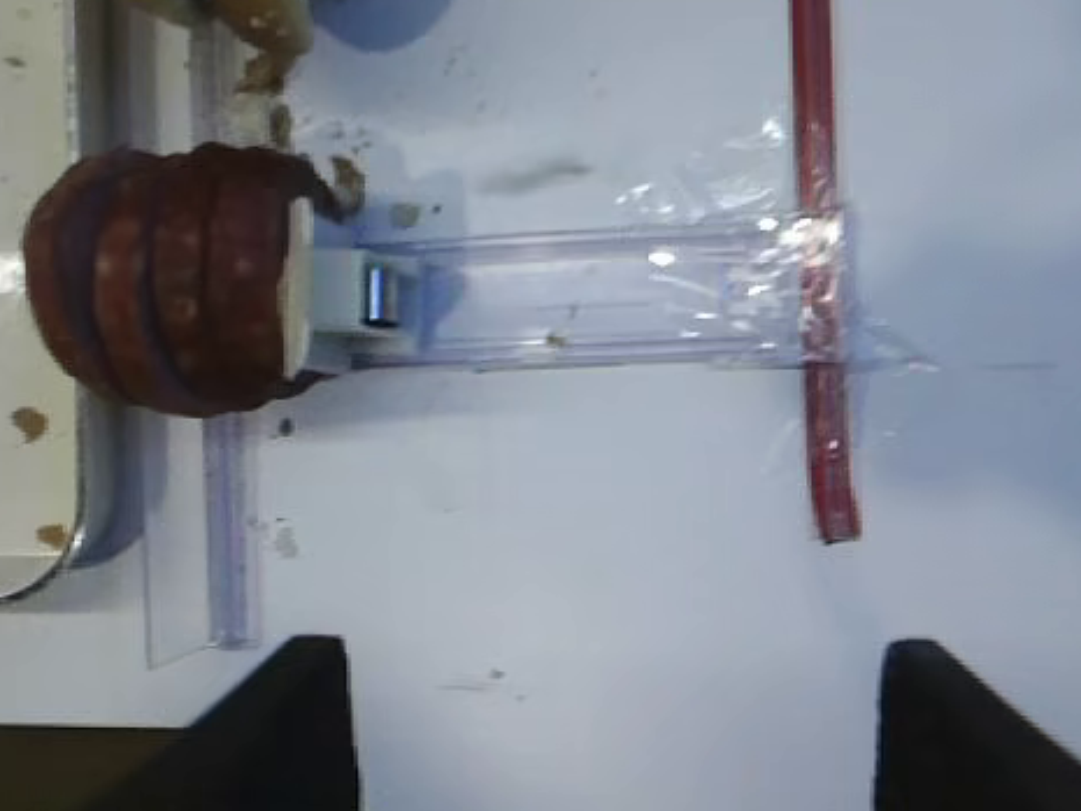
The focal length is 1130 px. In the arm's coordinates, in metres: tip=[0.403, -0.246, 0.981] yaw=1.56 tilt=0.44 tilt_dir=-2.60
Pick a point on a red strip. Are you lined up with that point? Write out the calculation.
Red strip: at (835, 458)
Where the gripper would land: (773, 538)
Offset right in the picture: about 0.015 m
Offset up in the picture: about 0.020 m
Picture right, in the arm's axes = (cos(yaw), sin(yaw)) = (cos(1.56), sin(1.56)) = (0.011, 1.000)
Picture up, in the arm's axes = (-sin(yaw), cos(yaw)) = (-1.000, 0.011)
Move = offset right * picture right + offset up * picture up = 0.015 * (0.011, 1.000) + 0.020 * (-1.000, 0.011) = (-0.020, 0.015) m
Goal = tip + move = (0.403, -0.246) + (-0.020, 0.015) = (0.383, -0.231) m
Distance to move = sqrt((-0.020)^2 + 0.015^2) = 0.025 m
Lined up (within 0.02 m)? 0.025 >= 0.02, so no
